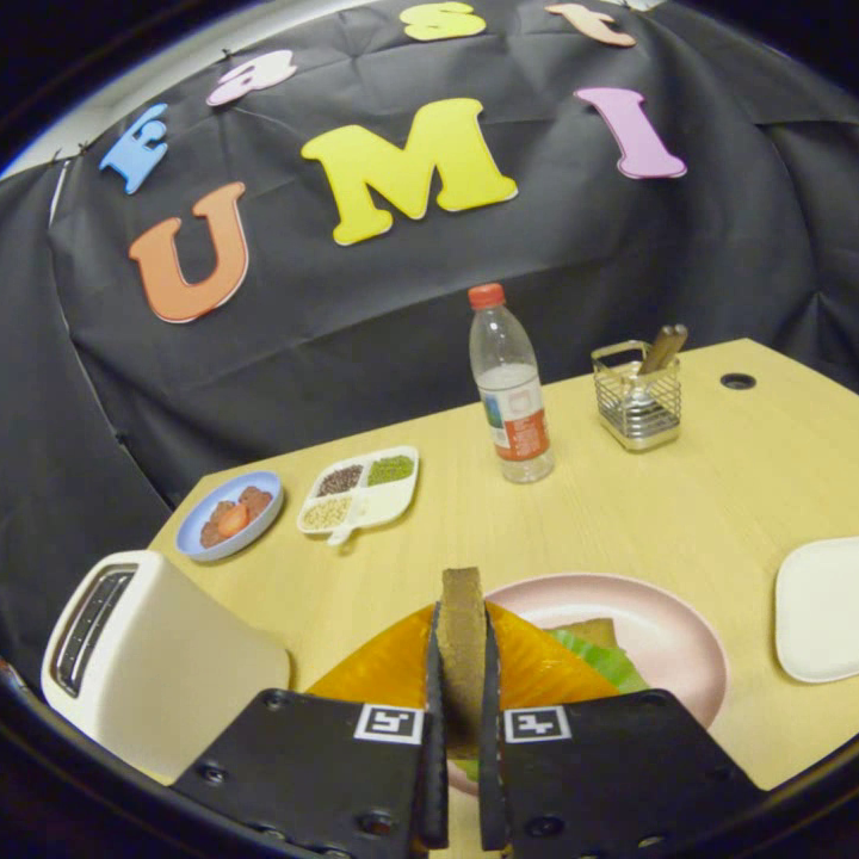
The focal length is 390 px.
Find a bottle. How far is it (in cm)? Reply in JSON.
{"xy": [506, 374], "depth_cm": 34.0}
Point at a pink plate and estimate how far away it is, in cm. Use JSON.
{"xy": [671, 642], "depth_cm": 19.1}
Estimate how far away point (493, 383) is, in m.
0.35
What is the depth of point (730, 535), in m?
0.26
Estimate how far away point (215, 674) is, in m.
0.15
